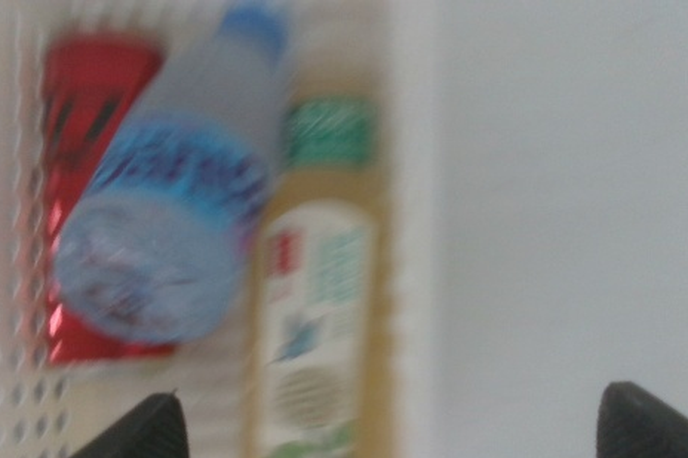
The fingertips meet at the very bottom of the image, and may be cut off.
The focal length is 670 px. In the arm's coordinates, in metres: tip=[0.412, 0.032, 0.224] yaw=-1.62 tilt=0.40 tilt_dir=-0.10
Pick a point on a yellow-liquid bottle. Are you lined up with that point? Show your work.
Yellow-liquid bottle: pixel (312, 341)
Going straight down, the gripper lands at: (374, 345)
Offset right in the picture ≈ -0.026 m
Offset up in the picture ≈ 0.008 m
Picture right, in the arm's axes = (cos(yaw), sin(yaw)) = (cos(-1.62), sin(-1.62)) = (-0.049, -0.999)
Picture up, in the arm's axes = (-sin(yaw), cos(yaw)) = (0.999, -0.049)
Move = offset right × picture right + offset up × picture up = -0.026 × (-0.049, -0.999) + 0.008 × (0.999, -0.049) = (0.009, 0.026) m
Goal = tip + move = (0.412, 0.032) + (0.009, 0.026) = (0.421, 0.058) m
Distance to move = √(0.009² + 0.026²) = 0.028 m
Lined up (within 0.02 m)? 0.028 ≥ 0.02, so no
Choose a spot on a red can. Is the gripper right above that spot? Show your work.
Red can: pixel (91, 134)
Going straight down, the gripper lands at: (374, 345)
Offset right in the picture ≈ -0.119 m
Offset up in the picture ≈ 0.099 m
Picture right, in the arm's axes = (cos(yaw), sin(yaw)) = (cos(-1.62), sin(-1.62)) = (-0.049, -0.999)
Picture up, in the arm's axes = (-sin(yaw), cos(yaw)) = (0.999, -0.049)
Move = offset right × picture right + offset up × picture up = -0.119 × (-0.049, -0.999) + 0.099 × (0.999, -0.049) = (0.105, 0.114) m
Goal = tip + move = (0.412, 0.032) + (0.105, 0.114) = (0.517, 0.146) m
Distance to move = √(0.105² + 0.114²) = 0.155 m
Lined up (within 0.02 m)? 0.155 ≥ 0.02, so no
